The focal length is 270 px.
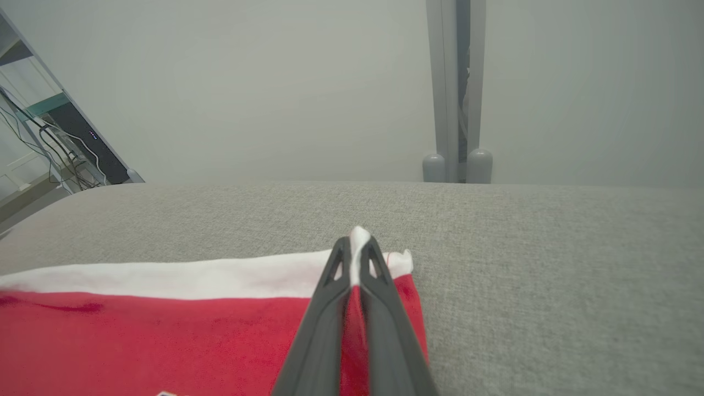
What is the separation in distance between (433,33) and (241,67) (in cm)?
34.9

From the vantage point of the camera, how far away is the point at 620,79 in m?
0.31

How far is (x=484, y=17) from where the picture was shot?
0.33m

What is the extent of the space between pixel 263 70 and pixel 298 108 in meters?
0.09

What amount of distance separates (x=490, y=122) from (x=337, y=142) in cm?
26.6

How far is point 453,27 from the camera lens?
0.35 m

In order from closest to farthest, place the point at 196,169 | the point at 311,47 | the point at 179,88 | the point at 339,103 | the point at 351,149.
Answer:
the point at 311,47 → the point at 339,103 → the point at 351,149 → the point at 179,88 → the point at 196,169

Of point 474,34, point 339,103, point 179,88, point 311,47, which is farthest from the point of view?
point 179,88

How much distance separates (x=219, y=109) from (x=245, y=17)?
0.21m

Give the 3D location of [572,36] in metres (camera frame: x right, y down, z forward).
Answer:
(0.262, -0.217, 0.306)

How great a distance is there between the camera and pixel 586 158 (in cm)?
38.5

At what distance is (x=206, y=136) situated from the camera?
66.7cm

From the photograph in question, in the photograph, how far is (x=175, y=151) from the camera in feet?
2.30

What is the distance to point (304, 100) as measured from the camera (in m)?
0.50

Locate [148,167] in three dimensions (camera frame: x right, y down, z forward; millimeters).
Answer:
(-550, -142, 723)

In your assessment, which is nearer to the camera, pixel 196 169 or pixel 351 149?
pixel 351 149

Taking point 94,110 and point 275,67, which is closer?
point 275,67

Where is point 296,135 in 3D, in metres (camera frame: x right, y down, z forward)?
(-0.114, -0.173, 0.557)

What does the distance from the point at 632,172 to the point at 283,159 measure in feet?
2.01

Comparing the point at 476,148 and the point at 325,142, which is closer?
the point at 476,148

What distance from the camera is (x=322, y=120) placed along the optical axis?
510 mm

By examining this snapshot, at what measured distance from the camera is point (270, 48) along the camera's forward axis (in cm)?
45.5

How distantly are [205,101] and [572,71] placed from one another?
659 millimetres
